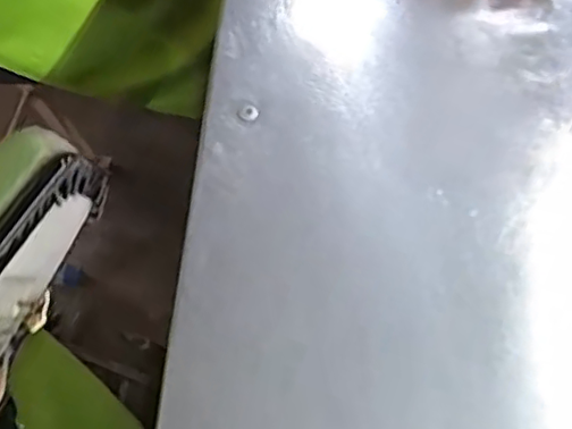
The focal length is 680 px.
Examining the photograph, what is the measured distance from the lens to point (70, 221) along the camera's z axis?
0.21 metres

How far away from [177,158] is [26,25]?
27.72 inches

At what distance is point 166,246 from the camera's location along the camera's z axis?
1.22 m

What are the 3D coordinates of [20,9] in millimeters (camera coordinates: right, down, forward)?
(-237, -183, 585)

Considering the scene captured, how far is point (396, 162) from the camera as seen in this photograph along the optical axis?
0.44 meters

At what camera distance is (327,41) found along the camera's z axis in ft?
1.34

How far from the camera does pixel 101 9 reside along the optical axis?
658 mm

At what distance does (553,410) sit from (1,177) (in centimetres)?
39.8

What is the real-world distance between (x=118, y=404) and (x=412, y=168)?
0.25 metres

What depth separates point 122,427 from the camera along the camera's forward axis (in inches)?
18.18

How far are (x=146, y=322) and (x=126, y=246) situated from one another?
383mm

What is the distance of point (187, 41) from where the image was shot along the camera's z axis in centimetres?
64.7

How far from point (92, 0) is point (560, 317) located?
1.506 ft

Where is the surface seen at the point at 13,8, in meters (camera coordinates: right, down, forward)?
(-0.243, -0.183, 0.582)

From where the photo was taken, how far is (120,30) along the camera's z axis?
661mm

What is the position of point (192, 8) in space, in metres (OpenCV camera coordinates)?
(-0.093, -0.204, 0.657)

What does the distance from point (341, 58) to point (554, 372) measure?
0.786ft

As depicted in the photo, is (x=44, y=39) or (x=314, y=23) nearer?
(x=314, y=23)

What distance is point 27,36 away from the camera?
60.6 cm
